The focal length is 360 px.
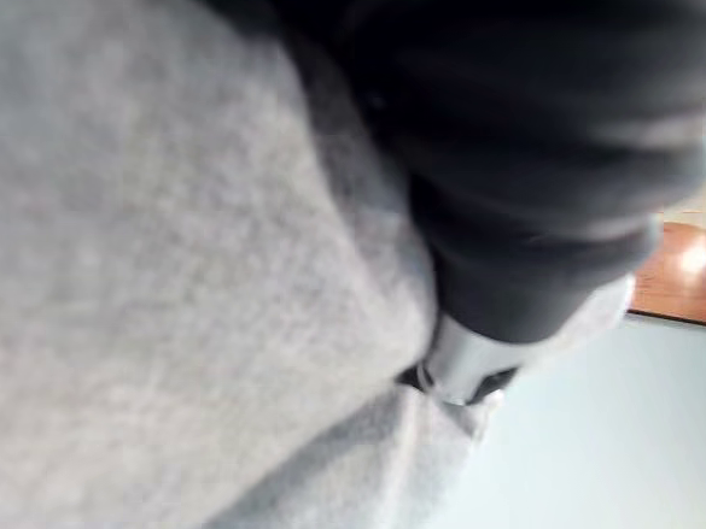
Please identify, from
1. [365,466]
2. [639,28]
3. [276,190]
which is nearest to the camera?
[639,28]

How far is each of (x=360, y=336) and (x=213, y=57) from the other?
5.0 centimetres

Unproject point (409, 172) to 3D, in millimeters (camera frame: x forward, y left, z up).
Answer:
(68, -11, 17)

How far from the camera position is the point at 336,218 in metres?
0.062

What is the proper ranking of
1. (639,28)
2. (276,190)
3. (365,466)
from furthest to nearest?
(365,466) → (276,190) → (639,28)

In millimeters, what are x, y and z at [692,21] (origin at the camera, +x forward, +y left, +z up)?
(36, -35, 25)

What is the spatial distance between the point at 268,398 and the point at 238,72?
0.175 feet

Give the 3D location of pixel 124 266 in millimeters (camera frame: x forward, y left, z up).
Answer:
(52, 31, 0)

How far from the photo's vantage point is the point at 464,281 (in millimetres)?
67

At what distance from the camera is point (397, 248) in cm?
6.9

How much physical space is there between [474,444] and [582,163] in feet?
0.253

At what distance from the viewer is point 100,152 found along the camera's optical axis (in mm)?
49

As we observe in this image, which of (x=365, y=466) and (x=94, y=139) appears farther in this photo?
(x=365, y=466)

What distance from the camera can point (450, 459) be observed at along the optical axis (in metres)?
0.094

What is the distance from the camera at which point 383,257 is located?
6.8cm

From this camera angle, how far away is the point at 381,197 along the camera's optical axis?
0.066m

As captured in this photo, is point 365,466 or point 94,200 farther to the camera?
point 365,466

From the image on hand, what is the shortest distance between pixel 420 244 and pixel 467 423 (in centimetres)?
5.4

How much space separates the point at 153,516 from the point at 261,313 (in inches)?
1.62

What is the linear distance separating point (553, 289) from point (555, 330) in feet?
0.051

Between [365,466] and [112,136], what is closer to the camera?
[112,136]

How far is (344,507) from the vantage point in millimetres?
82

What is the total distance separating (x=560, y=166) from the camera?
46 millimetres
